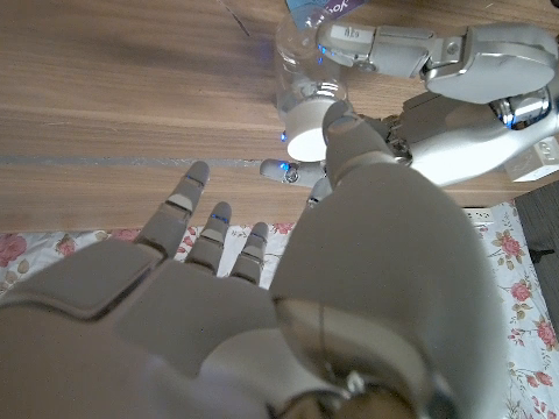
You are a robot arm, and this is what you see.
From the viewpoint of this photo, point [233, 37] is 225 mm away.
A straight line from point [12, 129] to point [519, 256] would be 1256 mm long.
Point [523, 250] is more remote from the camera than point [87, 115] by 630 mm.
